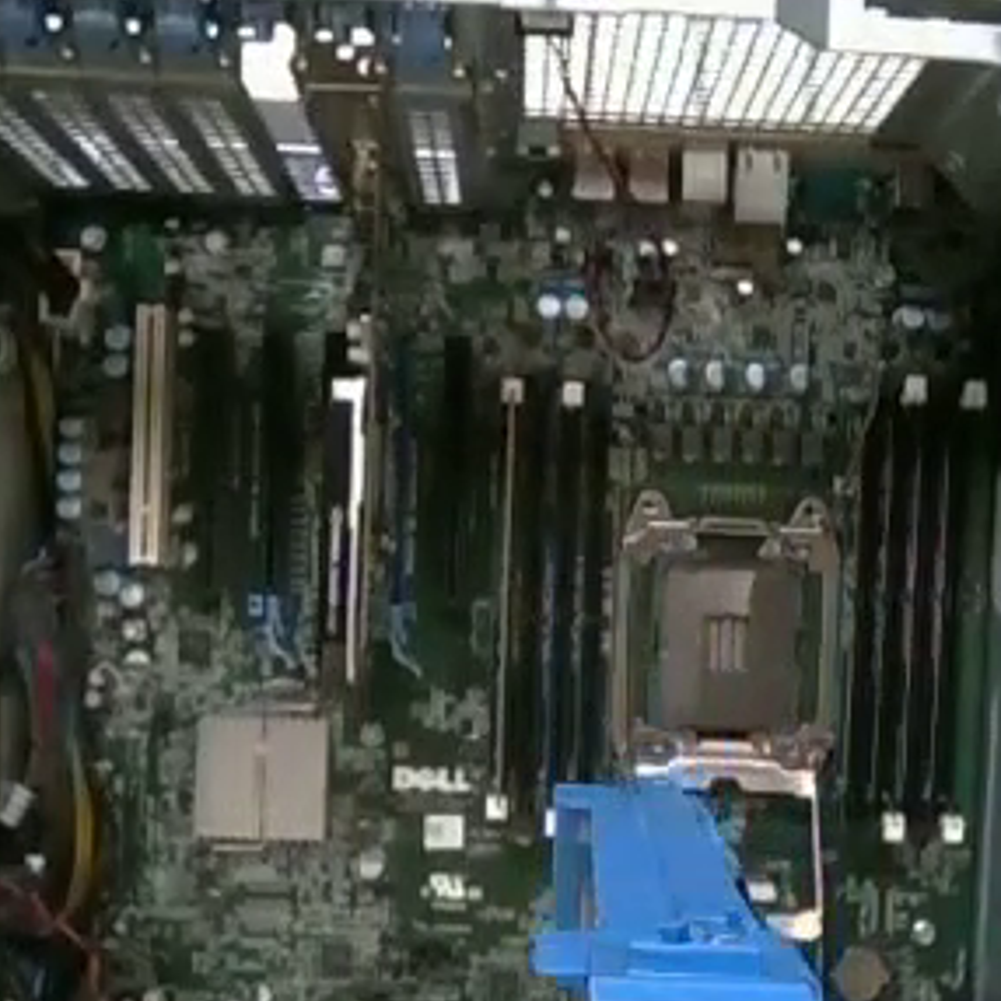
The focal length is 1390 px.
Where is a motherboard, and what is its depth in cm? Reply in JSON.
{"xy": [460, 519], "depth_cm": 47.8}
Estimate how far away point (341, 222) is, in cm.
47.9
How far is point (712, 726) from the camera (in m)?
0.48
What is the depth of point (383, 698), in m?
0.48
